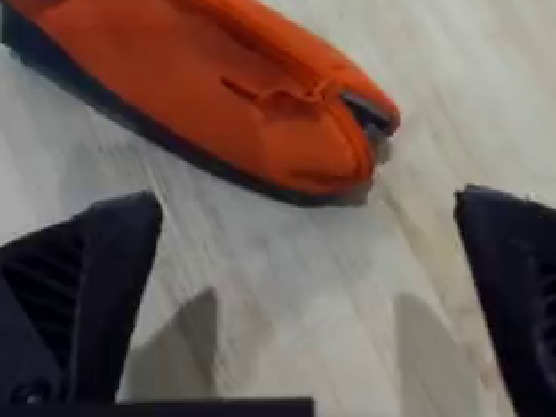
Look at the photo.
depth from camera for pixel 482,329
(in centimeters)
I'd say 37.0cm.
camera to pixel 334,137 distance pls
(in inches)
Somewhere near 12.3in.
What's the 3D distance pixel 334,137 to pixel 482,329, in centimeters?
Somewhere around 14.7cm.
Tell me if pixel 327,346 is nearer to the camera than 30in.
Yes
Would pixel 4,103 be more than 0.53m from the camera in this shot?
No
